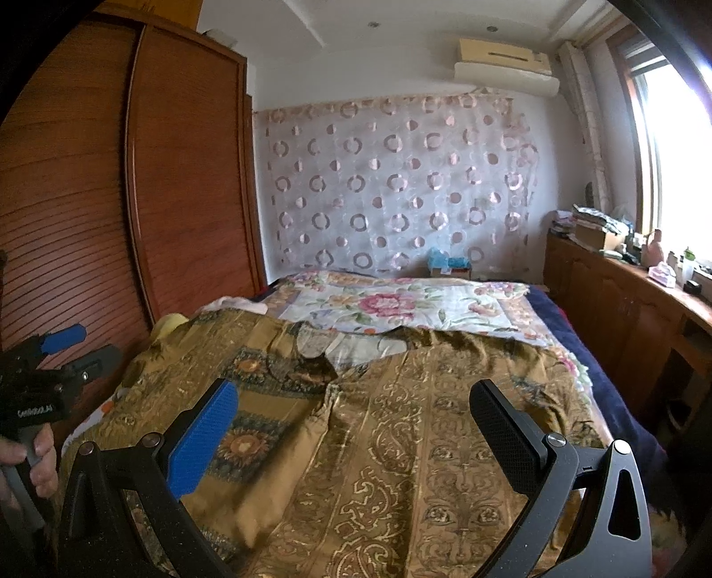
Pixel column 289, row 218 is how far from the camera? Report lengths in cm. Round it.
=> 219
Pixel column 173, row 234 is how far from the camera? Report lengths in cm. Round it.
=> 84
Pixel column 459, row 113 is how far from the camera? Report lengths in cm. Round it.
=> 158
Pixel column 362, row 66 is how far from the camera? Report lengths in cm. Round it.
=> 158
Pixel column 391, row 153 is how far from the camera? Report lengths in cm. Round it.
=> 183
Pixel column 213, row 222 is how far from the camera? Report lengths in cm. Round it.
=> 106
